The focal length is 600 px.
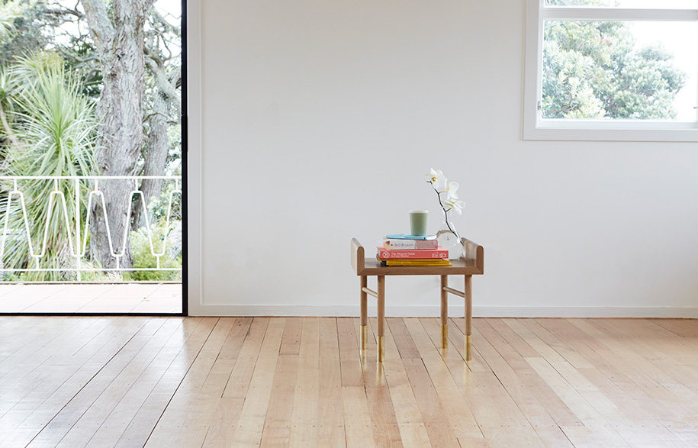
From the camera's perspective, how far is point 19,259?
4.93 m

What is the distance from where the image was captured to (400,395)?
7.20 ft

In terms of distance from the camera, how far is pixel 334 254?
3.45m

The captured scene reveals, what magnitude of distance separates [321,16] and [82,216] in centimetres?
292

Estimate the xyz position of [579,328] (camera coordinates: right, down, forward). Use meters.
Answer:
(1.23, 0.56, 3.23)

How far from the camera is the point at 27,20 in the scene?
212 inches

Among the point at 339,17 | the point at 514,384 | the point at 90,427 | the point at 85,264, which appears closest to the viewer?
the point at 90,427

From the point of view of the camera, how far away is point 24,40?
17.6 feet

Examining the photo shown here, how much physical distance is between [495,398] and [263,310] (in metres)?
1.65

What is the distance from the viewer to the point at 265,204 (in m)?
3.42

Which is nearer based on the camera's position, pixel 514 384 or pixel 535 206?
pixel 514 384

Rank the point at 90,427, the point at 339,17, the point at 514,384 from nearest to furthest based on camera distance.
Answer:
the point at 90,427, the point at 514,384, the point at 339,17

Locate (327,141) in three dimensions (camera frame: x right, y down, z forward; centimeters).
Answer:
(-12, -46, 340)

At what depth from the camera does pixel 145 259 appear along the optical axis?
5.41 m

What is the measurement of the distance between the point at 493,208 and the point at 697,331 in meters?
1.24

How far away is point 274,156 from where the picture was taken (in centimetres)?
341

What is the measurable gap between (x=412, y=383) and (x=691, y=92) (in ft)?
8.28

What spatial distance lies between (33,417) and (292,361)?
102cm

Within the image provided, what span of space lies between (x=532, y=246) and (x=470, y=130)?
76cm

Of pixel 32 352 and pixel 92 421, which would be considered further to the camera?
pixel 32 352

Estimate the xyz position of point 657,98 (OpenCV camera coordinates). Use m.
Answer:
(1.80, -0.73, 3.51)

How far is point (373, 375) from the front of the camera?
7.95 ft

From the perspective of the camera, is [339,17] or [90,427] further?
[339,17]
